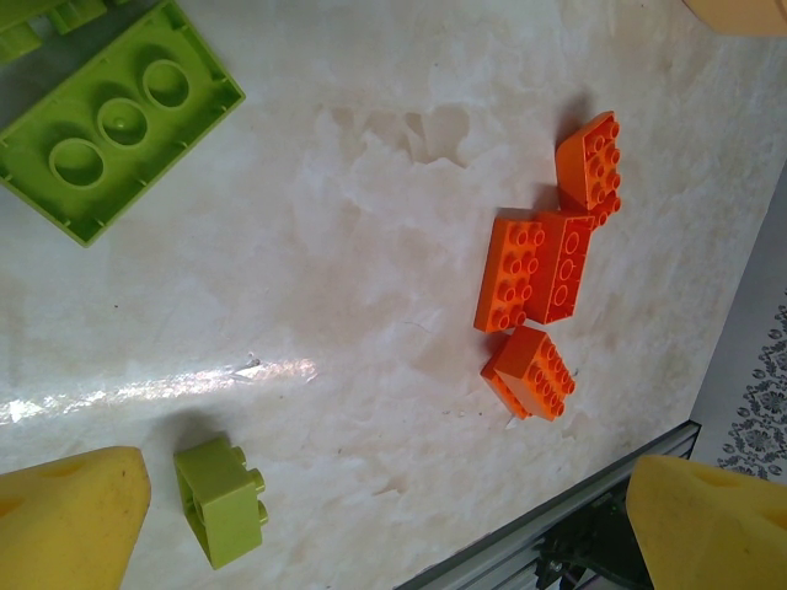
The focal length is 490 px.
Is it true that the large green lego @ <83, 154> is anywhere but the right half of the image? yes
After a horizontal flip of the picture, would the small green lego @ <225, 513> sit further to the left or right than the large green lego @ <83, 154>? left
